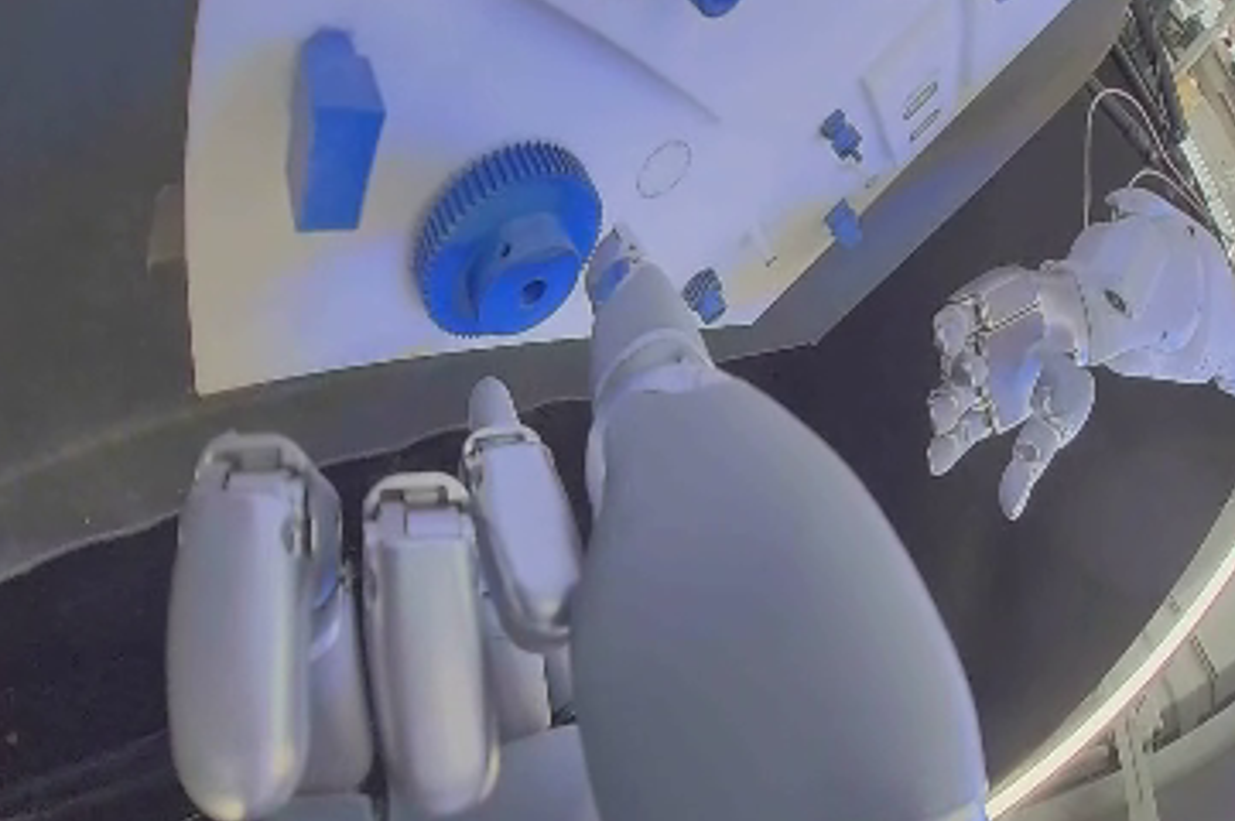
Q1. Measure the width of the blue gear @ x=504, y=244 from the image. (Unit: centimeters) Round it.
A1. about 4 cm

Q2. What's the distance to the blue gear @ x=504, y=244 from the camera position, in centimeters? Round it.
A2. about 12 cm

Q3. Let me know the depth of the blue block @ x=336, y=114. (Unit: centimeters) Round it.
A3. about 5 cm

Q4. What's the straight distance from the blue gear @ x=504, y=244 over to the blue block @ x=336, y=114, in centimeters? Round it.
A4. about 6 cm

